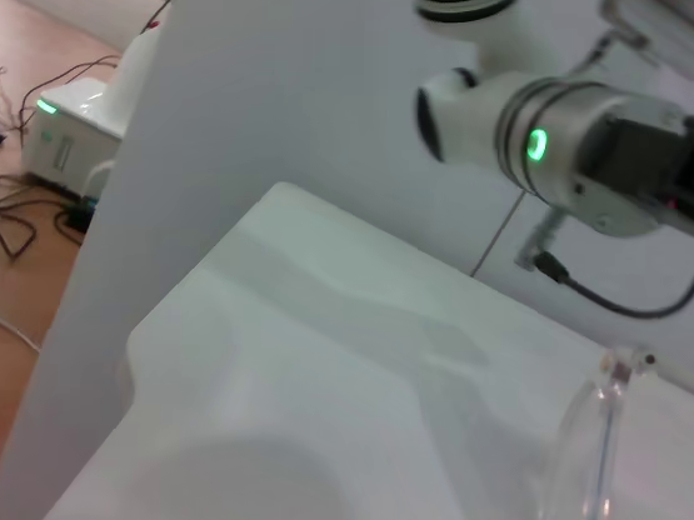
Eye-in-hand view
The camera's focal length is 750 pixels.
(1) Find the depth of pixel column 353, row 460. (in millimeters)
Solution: 394 mm
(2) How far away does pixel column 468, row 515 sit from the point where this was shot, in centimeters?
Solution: 40.2 cm
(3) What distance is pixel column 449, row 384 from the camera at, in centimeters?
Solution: 52.6 cm
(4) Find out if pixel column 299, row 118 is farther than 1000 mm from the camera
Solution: no
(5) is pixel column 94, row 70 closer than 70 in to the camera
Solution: no
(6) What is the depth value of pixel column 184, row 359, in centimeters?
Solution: 40.0 cm
